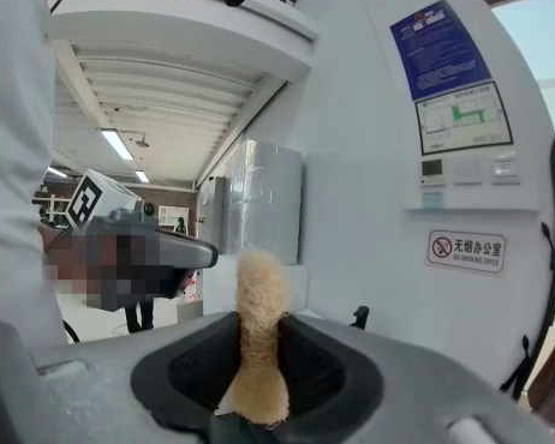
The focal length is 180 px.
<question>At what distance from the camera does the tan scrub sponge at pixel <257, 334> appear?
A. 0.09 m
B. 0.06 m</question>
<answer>A</answer>
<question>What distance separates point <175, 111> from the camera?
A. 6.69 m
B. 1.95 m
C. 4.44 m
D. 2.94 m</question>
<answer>B</answer>
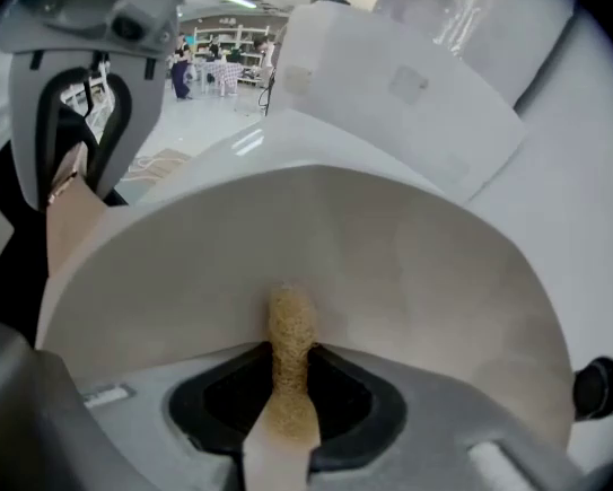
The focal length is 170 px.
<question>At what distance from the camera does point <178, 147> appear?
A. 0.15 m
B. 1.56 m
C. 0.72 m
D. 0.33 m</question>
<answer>B</answer>
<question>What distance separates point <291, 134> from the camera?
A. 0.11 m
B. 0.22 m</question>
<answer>B</answer>
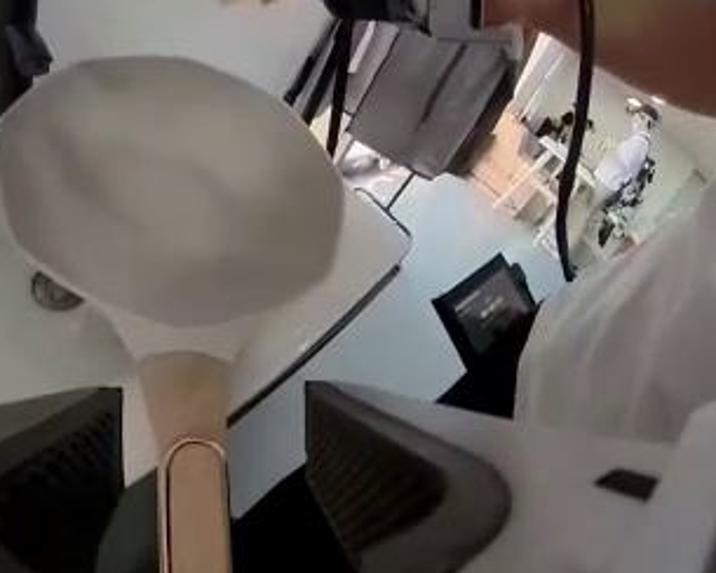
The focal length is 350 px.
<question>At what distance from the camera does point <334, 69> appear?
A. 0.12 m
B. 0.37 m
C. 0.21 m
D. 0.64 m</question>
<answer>D</answer>
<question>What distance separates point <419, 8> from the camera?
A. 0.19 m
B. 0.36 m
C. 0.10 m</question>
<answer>A</answer>
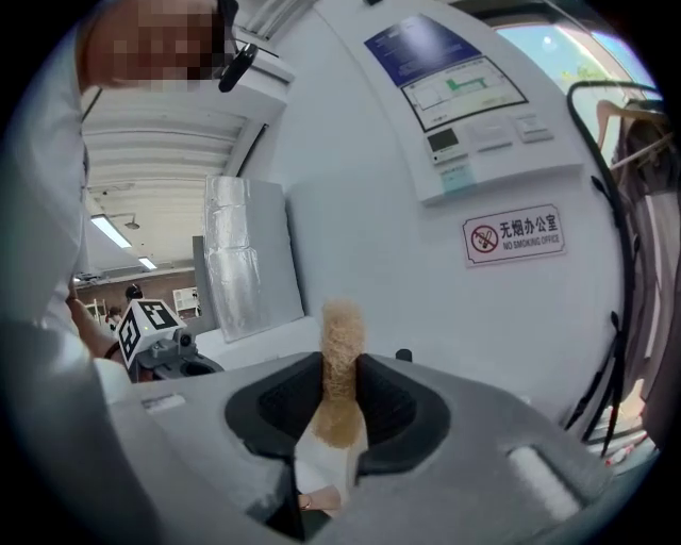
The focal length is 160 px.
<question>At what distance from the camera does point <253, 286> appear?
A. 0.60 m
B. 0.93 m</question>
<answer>A</answer>
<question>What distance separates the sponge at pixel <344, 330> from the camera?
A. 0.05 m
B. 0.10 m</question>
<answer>B</answer>
